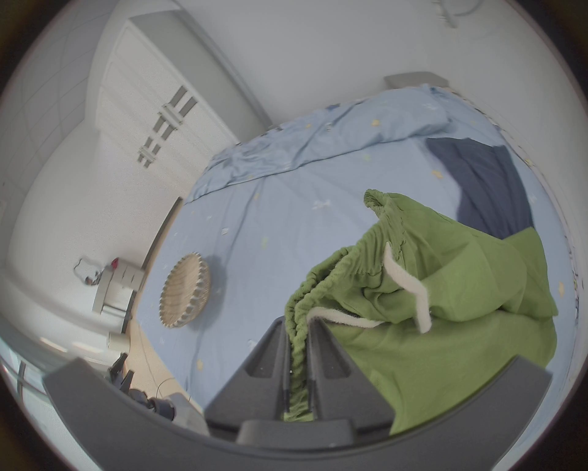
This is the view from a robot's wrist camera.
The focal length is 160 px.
proximity winner the spot at pixel (387,105) vs the spot at pixel (275,143) = The spot at pixel (387,105).
the spot at pixel (354,204) → the spot at pixel (224,124) length = 1204 millimeters.
range the spot at pixel (275,143) to the spot at pixel (387,105) = 514 millimeters.
depth of the spot at pixel (355,239) = 344 millimeters.
camera depth of the spot at pixel (354,204) = 389 millimeters.
